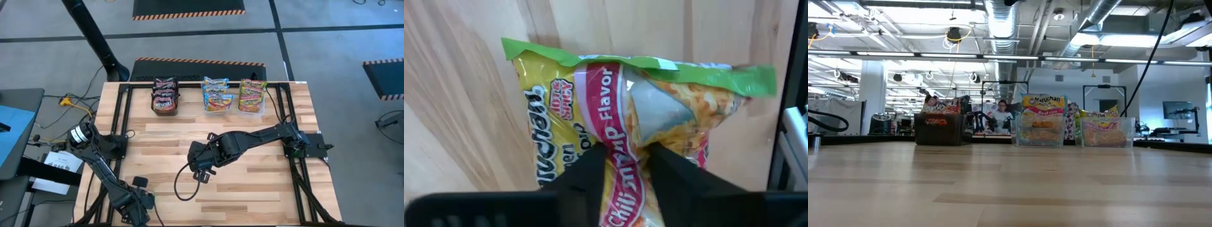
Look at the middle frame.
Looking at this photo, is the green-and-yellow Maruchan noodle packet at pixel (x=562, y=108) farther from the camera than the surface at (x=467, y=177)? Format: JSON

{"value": false}

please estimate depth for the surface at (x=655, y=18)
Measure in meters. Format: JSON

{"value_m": 0.098}

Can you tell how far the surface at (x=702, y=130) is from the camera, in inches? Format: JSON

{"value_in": 3.7}

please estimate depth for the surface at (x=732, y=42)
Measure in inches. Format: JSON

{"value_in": 4.1}

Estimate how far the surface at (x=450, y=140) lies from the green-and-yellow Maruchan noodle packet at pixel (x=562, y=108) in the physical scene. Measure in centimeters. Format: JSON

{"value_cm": 8.6}

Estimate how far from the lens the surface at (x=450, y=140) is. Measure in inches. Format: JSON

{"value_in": 5.0}

